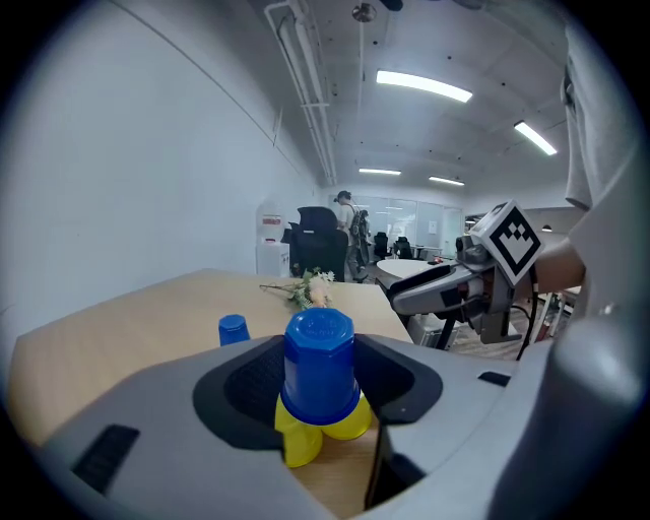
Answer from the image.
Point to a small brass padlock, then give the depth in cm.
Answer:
I can't answer that: there isn't a small brass padlock in the photo.
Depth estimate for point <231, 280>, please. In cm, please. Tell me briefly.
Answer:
Depth: 66.2 centimetres.
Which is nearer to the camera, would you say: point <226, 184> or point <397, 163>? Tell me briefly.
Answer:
Point <226, 184> is the nearer one.
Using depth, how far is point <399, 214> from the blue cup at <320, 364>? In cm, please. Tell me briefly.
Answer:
They're about 586.7 centimetres apart.
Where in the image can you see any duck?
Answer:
I can't see the duck here.
